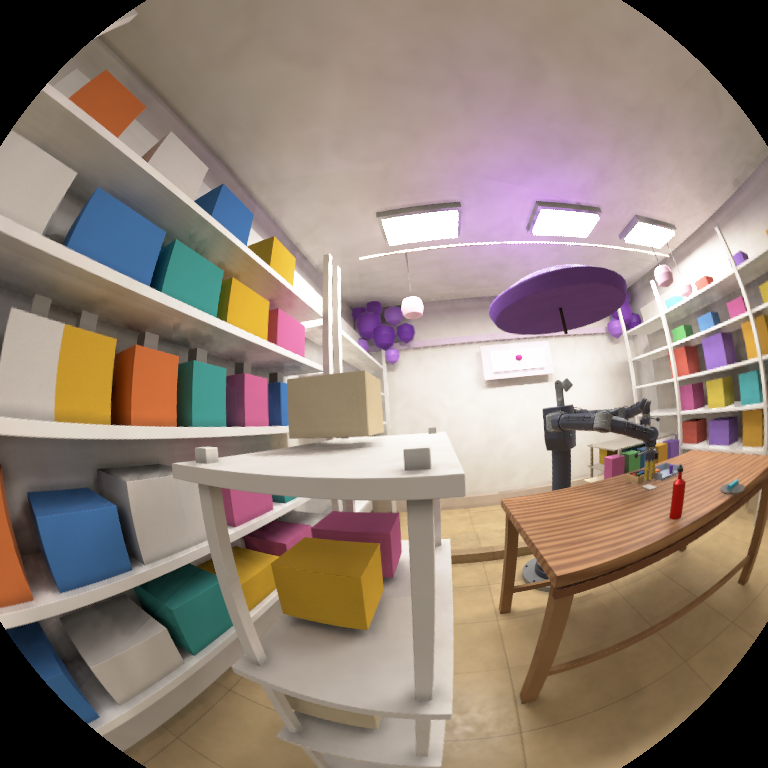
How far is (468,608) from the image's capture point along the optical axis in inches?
53.74

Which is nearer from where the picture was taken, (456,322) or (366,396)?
(366,396)

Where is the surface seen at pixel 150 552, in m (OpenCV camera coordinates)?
(-0.661, 0.477, 0.459)

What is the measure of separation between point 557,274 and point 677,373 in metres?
2.487

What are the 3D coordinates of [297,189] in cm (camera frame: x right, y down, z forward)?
(-69.1, -155.4, 171.2)

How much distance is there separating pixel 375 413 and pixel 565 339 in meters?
4.184

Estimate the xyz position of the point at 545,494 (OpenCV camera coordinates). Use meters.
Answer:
(0.964, 0.660, 1.335)

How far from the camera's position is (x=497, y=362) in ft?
11.939

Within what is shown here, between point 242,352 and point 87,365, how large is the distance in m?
0.835

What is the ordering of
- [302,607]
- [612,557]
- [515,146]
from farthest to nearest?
[515,146] → [612,557] → [302,607]

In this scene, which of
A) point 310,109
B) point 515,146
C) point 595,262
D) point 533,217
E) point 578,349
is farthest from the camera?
point 578,349

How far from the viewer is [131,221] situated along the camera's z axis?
0.452m

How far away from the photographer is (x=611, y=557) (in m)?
0.531

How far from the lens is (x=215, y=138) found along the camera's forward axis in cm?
101.6

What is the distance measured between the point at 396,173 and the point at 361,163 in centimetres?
28.8

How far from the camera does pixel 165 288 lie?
2.091ft

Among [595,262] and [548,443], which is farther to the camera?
[595,262]

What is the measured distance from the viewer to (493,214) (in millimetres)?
2102

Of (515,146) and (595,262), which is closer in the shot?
(515,146)

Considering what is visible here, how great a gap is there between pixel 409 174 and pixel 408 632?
99.01 inches

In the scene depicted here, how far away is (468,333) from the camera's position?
13.009 ft

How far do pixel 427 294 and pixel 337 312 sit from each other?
2.212 meters

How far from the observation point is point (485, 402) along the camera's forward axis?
12.446 feet
